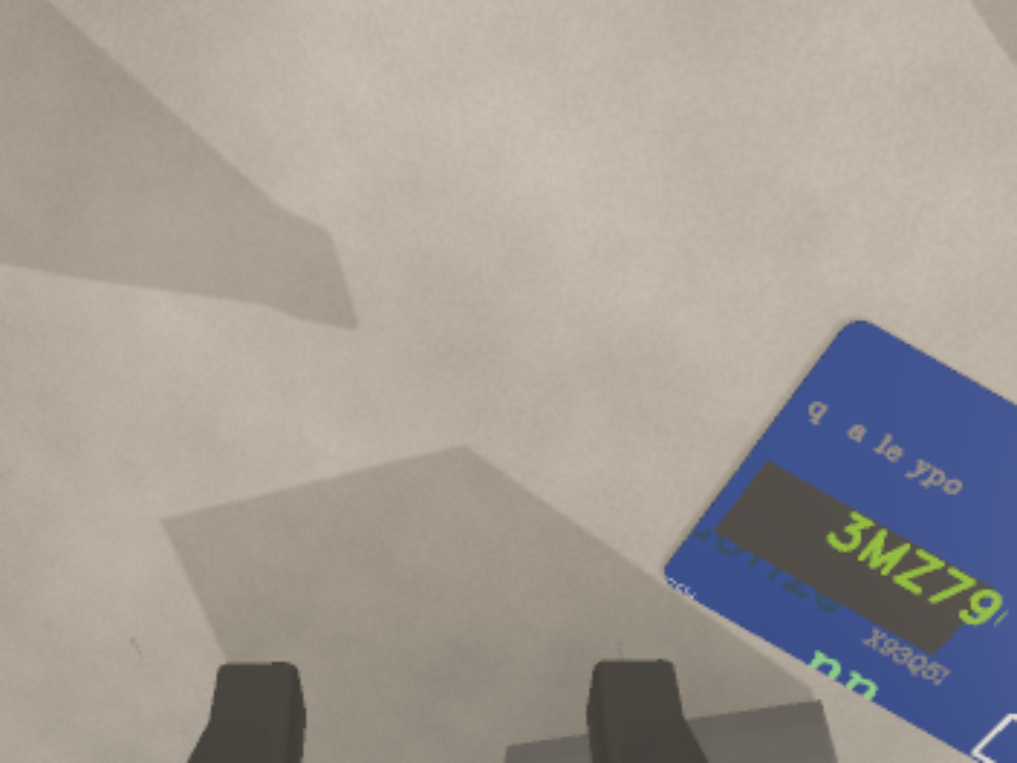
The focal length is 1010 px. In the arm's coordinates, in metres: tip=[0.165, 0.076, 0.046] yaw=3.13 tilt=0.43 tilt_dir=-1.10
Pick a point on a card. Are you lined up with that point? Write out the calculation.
Card: pixel (980, 576)
Going straight down, the gripper lands at: (509, 498)
Offset right in the image: about 0.074 m
Offset up in the image: about -0.006 m
Image right, in the arm's axes = (cos(yaw), sin(yaw)) = (cos(3.13), sin(3.13)) = (-1.000, 0.012)
Image up, in the arm's axes = (-sin(yaw), cos(yaw)) = (-0.012, -1.000)
Move = offset right * image right + offset up * image up = 0.074 * (-1.000, 0.012) + (-0.006) * (-0.012, -1.000) = (-0.074, 0.007) m
Goal = tip + move = (0.165, 0.076) + (-0.074, 0.007) = (0.091, 0.083) m
Distance to move = sqrt((-0.074)^2 + 0.007^2) = 0.074 m
Lined up (within 0.02 m)? 0.074 >= 0.02, so no
